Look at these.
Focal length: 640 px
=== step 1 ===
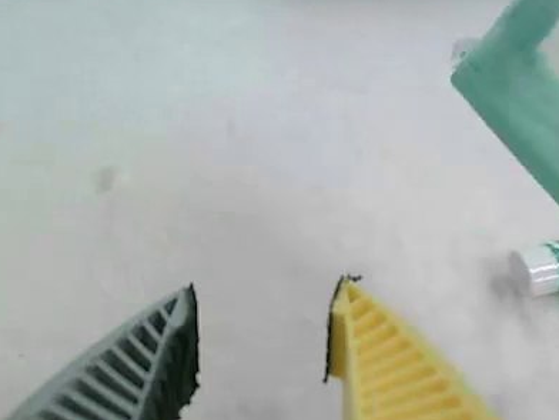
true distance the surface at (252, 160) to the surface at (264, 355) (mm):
114
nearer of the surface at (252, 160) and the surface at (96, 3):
surface at (252, 160)
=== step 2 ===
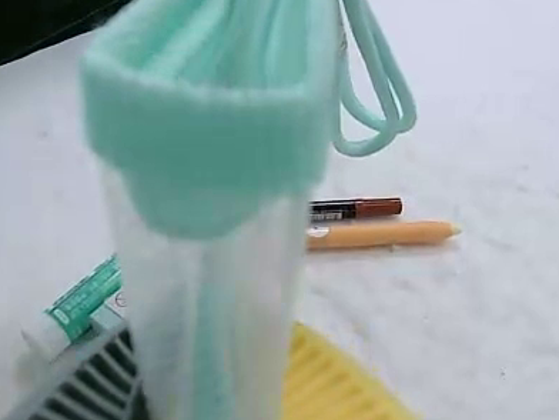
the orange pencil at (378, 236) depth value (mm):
331
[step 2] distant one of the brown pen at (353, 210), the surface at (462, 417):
brown pen at (353, 210)
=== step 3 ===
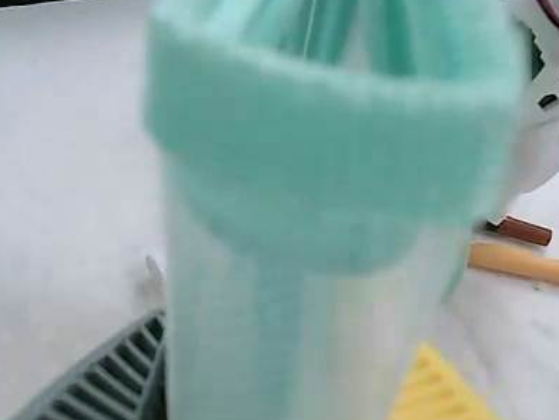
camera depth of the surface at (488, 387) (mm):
276
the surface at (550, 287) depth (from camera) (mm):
316
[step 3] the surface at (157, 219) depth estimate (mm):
323
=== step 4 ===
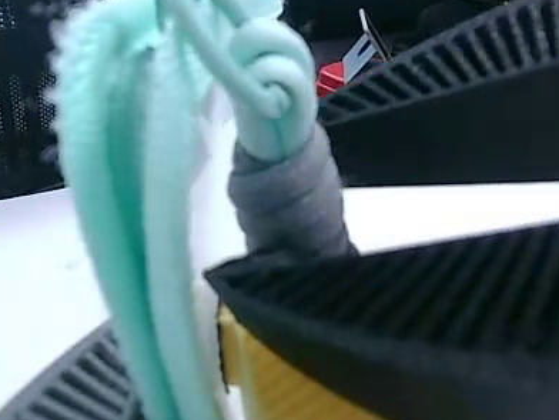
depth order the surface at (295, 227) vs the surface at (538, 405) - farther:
surface at (295, 227)
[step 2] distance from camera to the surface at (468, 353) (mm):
290
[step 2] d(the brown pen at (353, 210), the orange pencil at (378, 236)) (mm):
23
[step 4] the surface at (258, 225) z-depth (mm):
111
